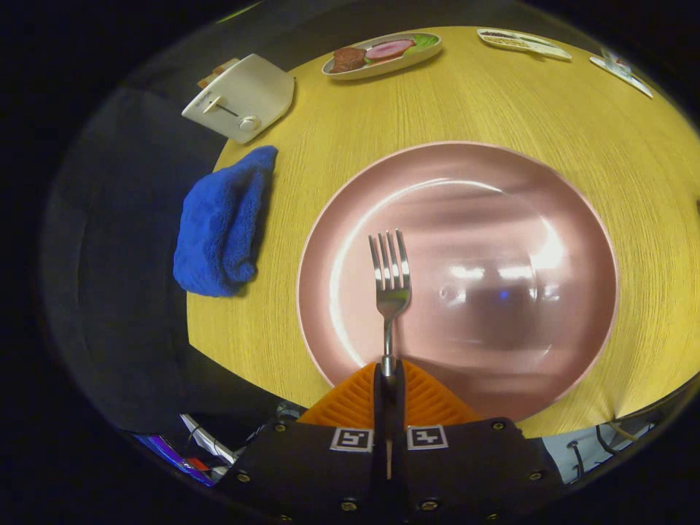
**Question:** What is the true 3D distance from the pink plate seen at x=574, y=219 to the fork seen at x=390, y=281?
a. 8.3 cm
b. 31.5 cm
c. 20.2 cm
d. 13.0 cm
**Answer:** d. 13.0 cm

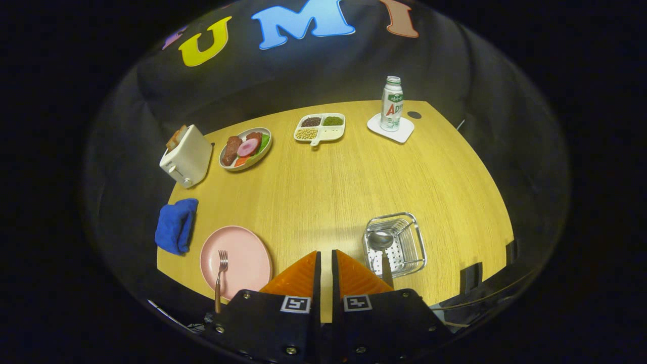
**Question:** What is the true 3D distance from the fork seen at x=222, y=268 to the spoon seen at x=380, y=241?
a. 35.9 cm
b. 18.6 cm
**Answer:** a. 35.9 cm

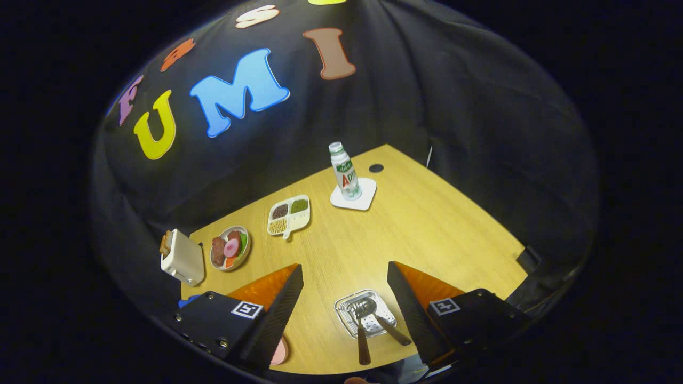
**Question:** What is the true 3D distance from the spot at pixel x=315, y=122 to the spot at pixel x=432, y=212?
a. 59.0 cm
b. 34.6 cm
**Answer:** a. 59.0 cm

